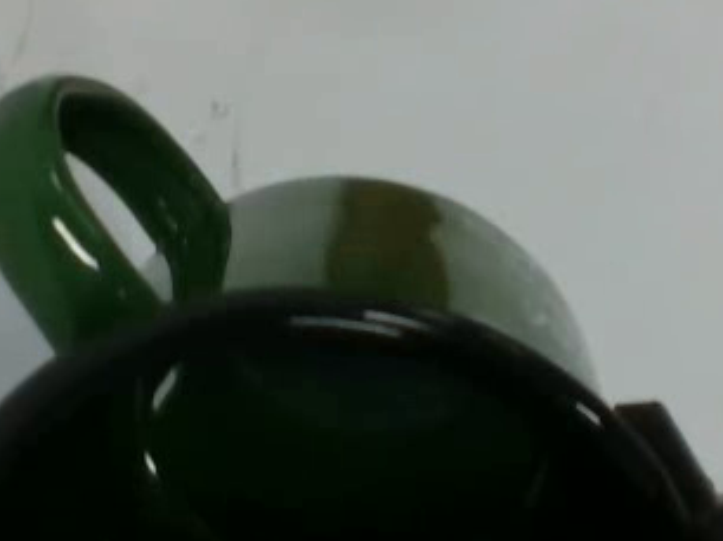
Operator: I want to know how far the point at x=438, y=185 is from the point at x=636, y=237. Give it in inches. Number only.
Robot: 2.4
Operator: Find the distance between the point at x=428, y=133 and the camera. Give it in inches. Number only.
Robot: 17.4
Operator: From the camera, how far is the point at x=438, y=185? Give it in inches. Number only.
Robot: 17.2
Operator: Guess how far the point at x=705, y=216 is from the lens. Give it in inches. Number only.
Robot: 16.4
